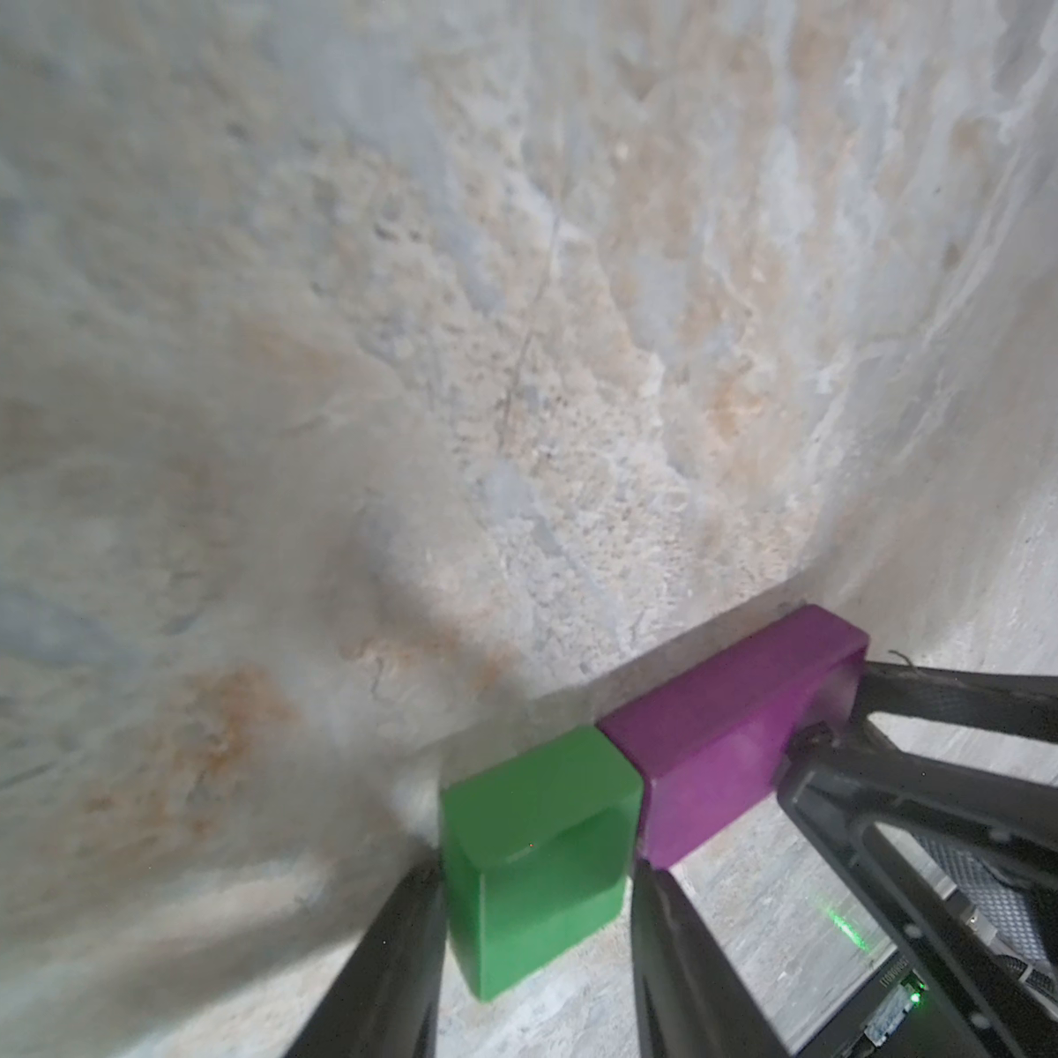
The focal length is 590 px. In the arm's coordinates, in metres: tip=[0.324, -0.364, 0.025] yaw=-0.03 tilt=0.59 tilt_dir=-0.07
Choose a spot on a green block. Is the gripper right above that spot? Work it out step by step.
Green block: at (539, 821)
Going straight down, the gripper lands at: (542, 889)
Gap right in the picture ~ -0.002 m
Gap up in the picture ~ 0.019 m
Picture right, in the arm's axes = (cos(yaw), sin(yaw)) = (cos(-0.03), sin(-0.03)) = (1.000, -0.030)
Picture up, in the arm's axes = (-sin(yaw), cos(yaw)) = (0.030, 1.000)
Move = gap right * picture right + gap up * picture up = -0.002 * (1.000, -0.030) + 0.019 * (0.030, 1.000) = (-0.001, 0.019) m
Goal = tip + move = (0.324, -0.364) + (-0.001, 0.019) = (0.323, -0.345) m
Distance to move = sqrt((-0.001)**2 + 0.019**2) = 0.019 m
Lined up (within 0.02 m)? 0.019 < 0.02, so yes
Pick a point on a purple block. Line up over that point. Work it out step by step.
Purple block: at (703, 733)
Going straight down, the gripper lands at: (542, 889)
Gap right in the picture ~ 0.030 m
Gap up in the picture ~ 0.019 m
Picture right, in the arm's axes = (cos(yaw), sin(yaw)) = (cos(-0.03), sin(-0.03)) = (1.000, -0.030)
Picture up, in the arm's axes = (-sin(yaw), cos(yaw)) = (0.030, 1.000)
Move = gap right * picture right + gap up * picture up = 0.030 * (1.000, -0.030) + 0.019 * (0.030, 1.000) = (0.031, 0.018) m
Goal = tip + move = (0.324, -0.364) + (0.031, 0.018) = (0.355, -0.346) m
Distance to move = sqrt(0.031**2 + 0.018**2) = 0.036 m
Lined up already (within 0.02 m)? 0.036 >= 0.02, so no
